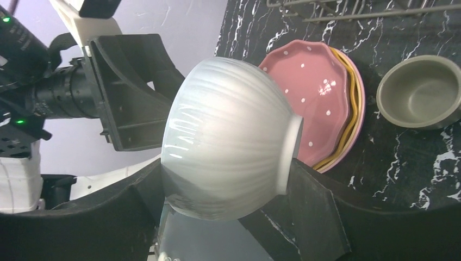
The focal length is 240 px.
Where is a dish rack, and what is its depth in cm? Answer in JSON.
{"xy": [316, 11], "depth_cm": 38.8}
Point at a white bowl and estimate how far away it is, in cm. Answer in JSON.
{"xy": [232, 134], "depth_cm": 12.4}
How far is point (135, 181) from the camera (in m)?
0.10
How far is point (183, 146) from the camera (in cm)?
12.3
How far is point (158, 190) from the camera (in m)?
0.12
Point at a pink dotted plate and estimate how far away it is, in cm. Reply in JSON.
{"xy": [306, 70], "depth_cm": 33.3}
